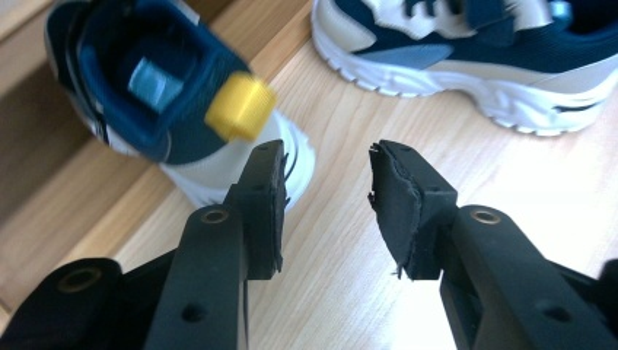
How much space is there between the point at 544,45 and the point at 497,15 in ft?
0.115

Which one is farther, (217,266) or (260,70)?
(260,70)

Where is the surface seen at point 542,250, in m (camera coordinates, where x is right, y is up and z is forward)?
(0.159, -0.051, 0.214)

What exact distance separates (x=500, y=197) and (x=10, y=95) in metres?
0.385

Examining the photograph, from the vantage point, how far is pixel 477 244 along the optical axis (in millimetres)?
64

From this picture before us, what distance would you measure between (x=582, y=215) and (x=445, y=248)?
0.702ft

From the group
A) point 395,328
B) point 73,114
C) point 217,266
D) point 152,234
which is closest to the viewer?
point 217,266

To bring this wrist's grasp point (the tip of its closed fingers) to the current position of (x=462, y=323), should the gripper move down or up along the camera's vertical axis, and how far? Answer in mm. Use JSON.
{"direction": "down", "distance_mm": 36}

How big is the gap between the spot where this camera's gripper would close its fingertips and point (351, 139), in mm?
140

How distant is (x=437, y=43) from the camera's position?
203 millimetres

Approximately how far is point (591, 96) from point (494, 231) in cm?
21.3

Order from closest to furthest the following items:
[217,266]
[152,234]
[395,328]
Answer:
[217,266] < [395,328] < [152,234]

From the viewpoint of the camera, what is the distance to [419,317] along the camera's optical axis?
0.202 meters

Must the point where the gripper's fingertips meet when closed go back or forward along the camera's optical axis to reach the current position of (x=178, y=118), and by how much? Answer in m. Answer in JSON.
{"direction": "forward", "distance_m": 0.044}

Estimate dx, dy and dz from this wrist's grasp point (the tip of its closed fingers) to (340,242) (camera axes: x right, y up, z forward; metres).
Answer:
(0.017, -0.051, 0.110)

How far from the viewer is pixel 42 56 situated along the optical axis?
0.862 feet

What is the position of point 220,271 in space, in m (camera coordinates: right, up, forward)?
(-0.017, -0.018, 0.059)

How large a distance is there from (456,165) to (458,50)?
81 mm

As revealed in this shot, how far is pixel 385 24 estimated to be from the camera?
0.214 metres

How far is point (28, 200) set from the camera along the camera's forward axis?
8.78 inches

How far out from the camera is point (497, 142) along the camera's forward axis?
24.0cm

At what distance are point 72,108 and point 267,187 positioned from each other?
9.68 inches

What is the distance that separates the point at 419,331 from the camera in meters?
0.199

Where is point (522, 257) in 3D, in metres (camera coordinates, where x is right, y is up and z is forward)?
(0.041, -0.016, 0.061)

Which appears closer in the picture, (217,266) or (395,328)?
(217,266)

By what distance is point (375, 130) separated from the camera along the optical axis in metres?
0.245

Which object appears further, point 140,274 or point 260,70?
point 260,70
